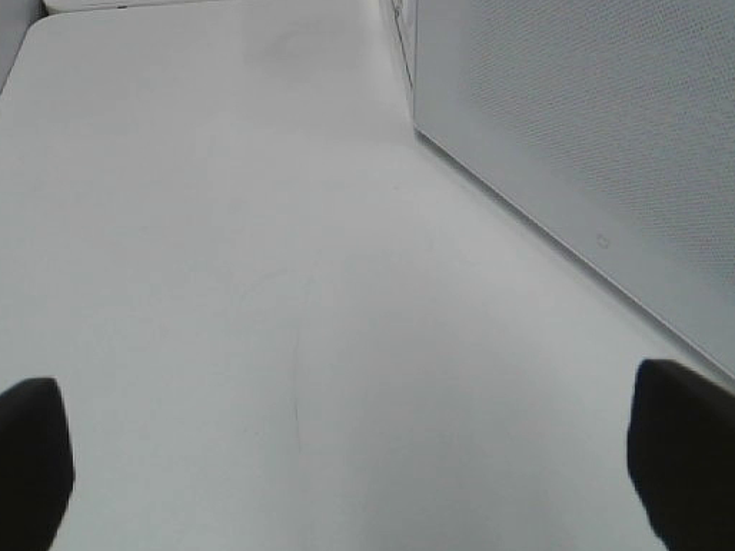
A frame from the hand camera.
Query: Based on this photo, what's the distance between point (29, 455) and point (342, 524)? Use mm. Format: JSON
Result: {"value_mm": 271}
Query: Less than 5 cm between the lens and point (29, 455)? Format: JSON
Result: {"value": false}
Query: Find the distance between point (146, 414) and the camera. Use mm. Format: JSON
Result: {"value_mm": 402}
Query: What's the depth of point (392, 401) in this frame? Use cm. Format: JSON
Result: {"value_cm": 40}
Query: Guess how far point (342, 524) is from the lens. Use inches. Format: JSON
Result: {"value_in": 14}
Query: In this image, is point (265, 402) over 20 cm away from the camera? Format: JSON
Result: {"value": true}
